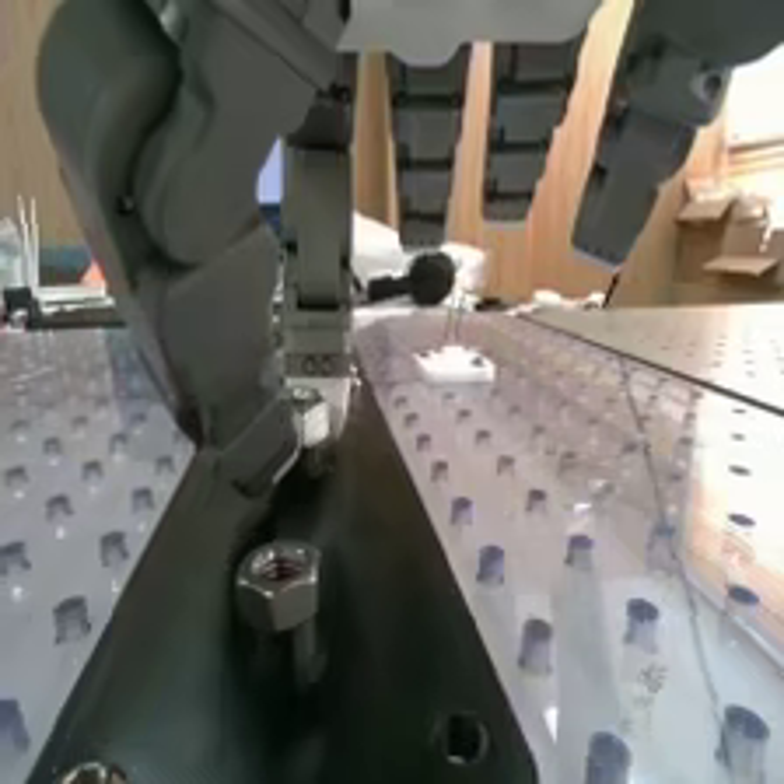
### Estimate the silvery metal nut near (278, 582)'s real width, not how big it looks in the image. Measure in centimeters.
1.2

